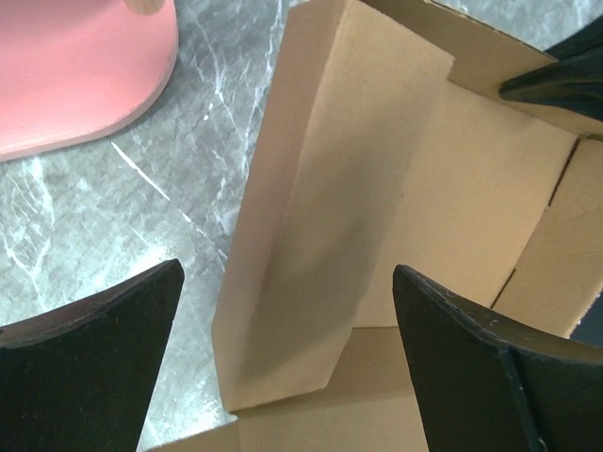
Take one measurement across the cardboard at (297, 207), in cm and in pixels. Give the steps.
Physical size: about 7.1 cm
Opposite edges: (245, 194), (386, 229)
Size in pixels = sqrt((386 - 245)^2 + (229 - 194)^2) = 145 px
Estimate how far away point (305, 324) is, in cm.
16.9
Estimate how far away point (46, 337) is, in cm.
7.3
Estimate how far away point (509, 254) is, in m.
0.317
